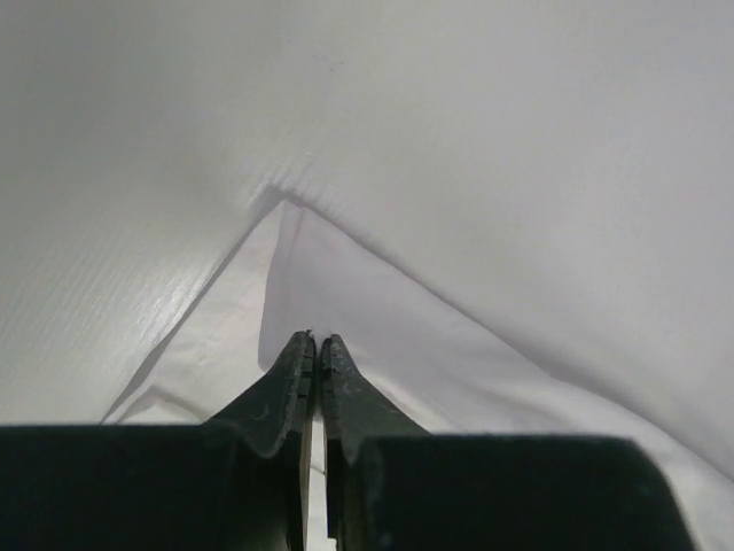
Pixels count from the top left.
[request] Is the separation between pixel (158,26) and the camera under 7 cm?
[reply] nope
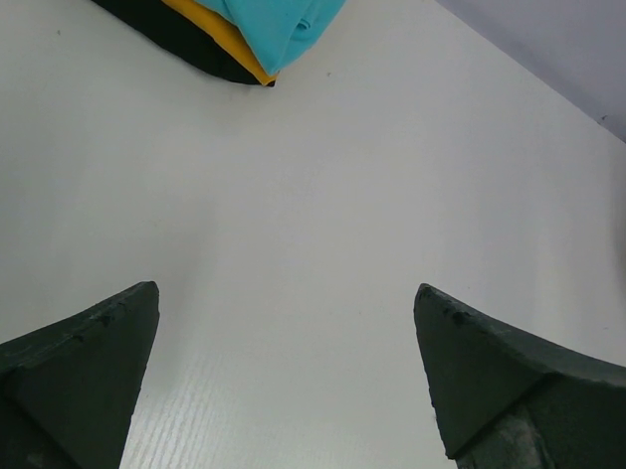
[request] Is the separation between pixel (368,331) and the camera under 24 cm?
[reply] nope
